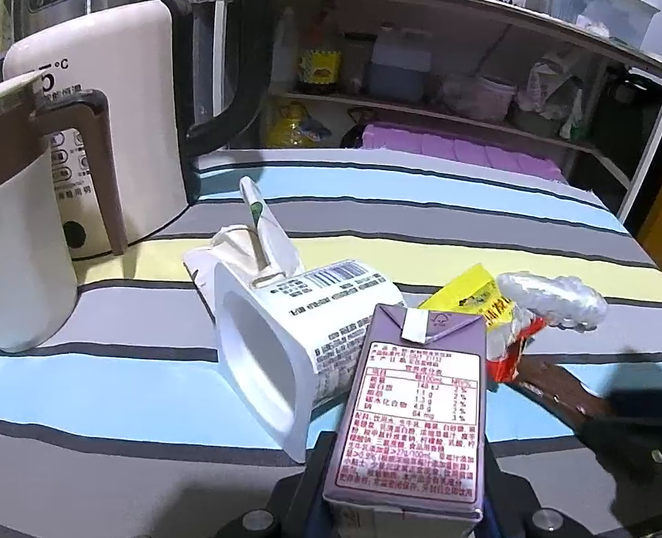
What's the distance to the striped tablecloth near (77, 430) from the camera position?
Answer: That's 5.8 inches.
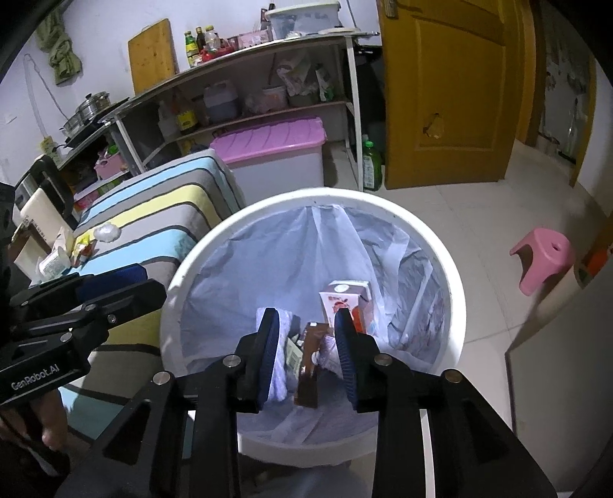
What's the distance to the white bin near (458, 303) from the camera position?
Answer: That's 5.3 inches.
